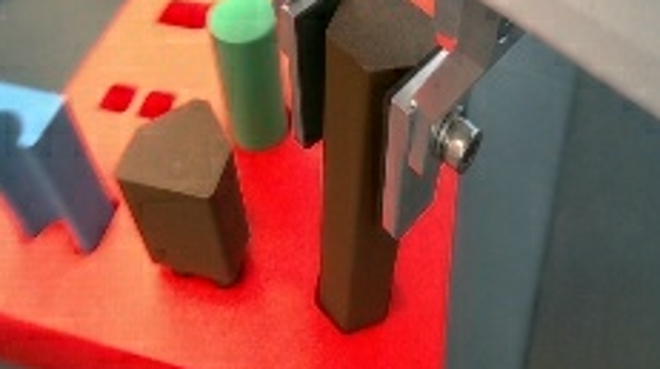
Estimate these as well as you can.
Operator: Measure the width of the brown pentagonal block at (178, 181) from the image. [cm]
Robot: 4.4 cm
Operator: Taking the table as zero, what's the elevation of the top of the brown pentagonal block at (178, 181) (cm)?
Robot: 10.0 cm
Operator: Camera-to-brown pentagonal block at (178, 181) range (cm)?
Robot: 16.3 cm
